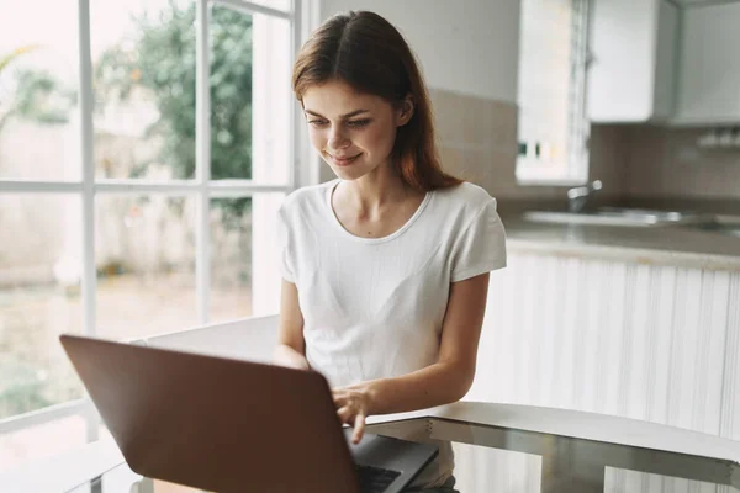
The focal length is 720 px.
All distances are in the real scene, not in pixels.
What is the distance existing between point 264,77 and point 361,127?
3.53 feet

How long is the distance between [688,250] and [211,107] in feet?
4.22

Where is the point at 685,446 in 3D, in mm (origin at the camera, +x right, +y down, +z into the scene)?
(391, 249, 891)

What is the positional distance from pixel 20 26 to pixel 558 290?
1479 millimetres

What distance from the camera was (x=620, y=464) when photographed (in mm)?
838

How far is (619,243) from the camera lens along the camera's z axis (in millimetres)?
1994

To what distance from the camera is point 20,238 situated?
1413 mm

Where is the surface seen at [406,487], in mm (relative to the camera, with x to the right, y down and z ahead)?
(36, 239, 710)

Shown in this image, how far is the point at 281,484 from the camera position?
62 cm

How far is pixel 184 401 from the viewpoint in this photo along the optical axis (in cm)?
60

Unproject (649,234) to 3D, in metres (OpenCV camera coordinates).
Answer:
(0.87, -0.04, 2.24)

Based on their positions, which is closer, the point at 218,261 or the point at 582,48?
the point at 218,261

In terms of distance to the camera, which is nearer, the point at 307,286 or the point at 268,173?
the point at 307,286

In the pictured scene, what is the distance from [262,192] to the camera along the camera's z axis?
1983mm

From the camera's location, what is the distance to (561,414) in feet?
3.32

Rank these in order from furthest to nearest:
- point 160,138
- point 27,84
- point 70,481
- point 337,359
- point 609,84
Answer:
point 609,84
point 160,138
point 27,84
point 337,359
point 70,481

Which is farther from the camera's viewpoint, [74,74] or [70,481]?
[74,74]

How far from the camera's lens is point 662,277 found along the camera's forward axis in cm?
187

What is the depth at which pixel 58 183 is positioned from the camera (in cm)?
145

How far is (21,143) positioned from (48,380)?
492 millimetres

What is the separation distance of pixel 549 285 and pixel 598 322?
0.17 meters

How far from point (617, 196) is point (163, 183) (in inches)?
117

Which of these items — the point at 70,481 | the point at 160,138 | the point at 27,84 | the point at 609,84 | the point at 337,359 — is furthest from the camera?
the point at 609,84
